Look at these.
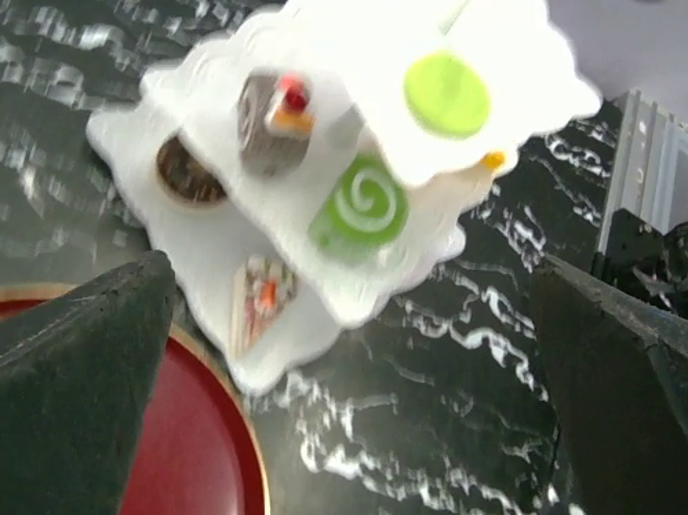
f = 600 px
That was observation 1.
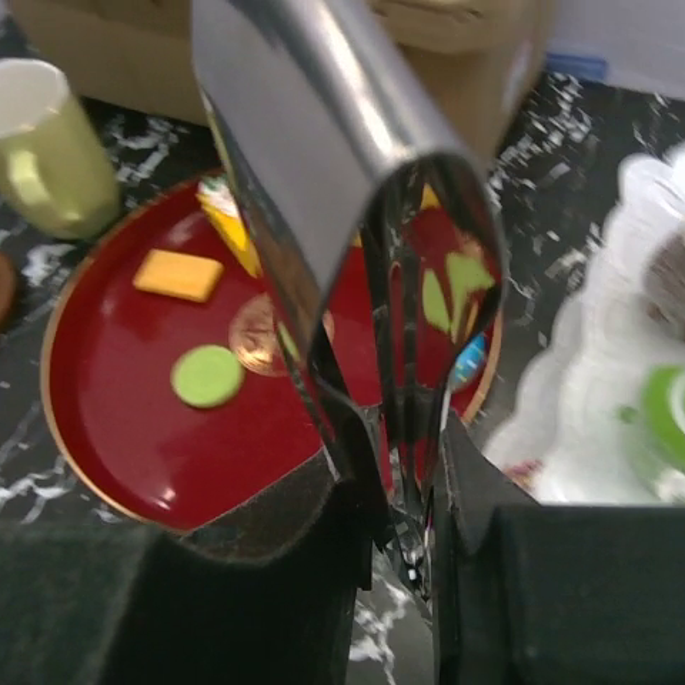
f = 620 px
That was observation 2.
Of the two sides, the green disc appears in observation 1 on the right.
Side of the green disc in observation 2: left.
